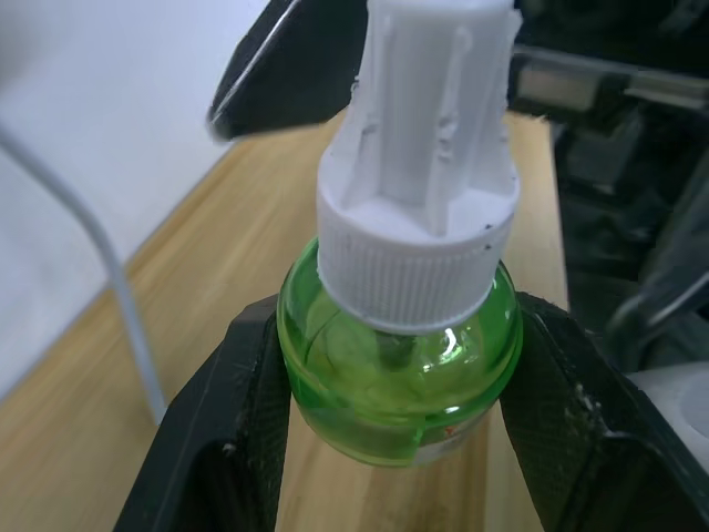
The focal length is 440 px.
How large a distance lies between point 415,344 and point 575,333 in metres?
0.028

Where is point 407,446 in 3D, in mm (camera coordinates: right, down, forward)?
(9, 30, 72)

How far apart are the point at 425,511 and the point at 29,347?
0.693 feet

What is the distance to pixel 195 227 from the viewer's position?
285mm

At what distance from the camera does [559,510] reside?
0.065m

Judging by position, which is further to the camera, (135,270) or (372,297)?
(135,270)

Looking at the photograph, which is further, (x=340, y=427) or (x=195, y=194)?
(x=195, y=194)

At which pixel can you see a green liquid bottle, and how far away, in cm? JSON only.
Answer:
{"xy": [396, 354], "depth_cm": 6.4}

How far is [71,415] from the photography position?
0.198 m

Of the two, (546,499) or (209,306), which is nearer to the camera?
(546,499)

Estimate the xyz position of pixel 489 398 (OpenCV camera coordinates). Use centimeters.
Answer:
(2.2, 2.1, 7.0)

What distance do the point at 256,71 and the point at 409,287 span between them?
0.043 metres

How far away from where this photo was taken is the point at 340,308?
0.210 ft

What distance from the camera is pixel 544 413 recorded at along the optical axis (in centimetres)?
6.8

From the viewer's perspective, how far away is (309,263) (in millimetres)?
70

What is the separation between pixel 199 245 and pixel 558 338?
24.5 cm

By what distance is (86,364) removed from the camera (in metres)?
0.213

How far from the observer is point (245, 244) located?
28.1 centimetres
